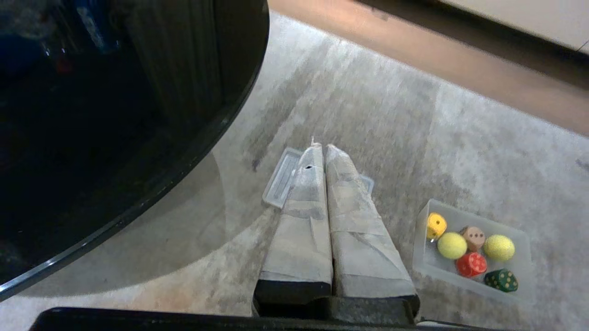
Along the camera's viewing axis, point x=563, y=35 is 1.192 m out.
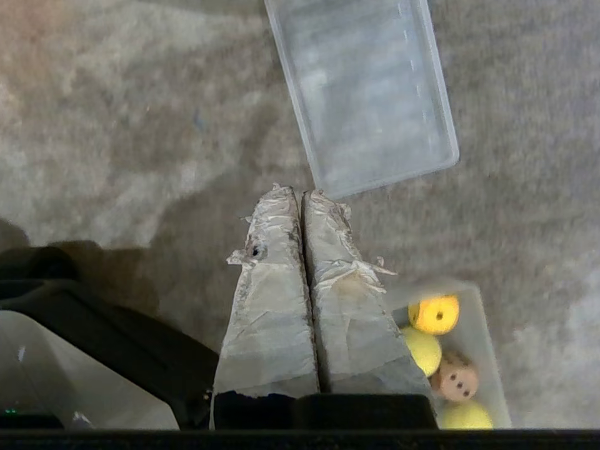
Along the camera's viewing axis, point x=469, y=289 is 0.567 m out.
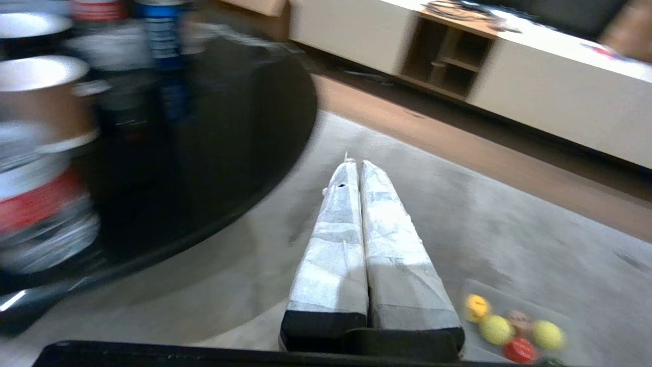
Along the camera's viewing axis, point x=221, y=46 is 0.723 m out.
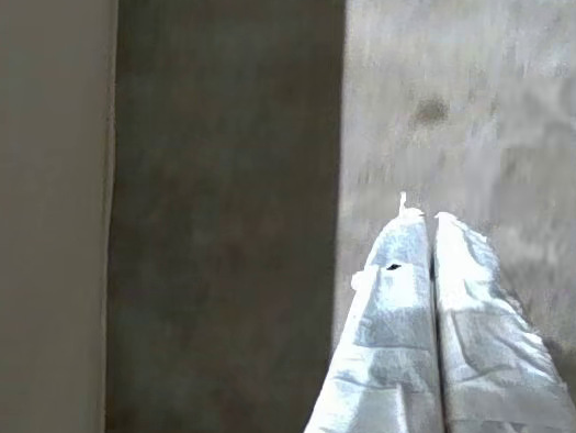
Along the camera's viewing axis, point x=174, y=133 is 0.568 m out.
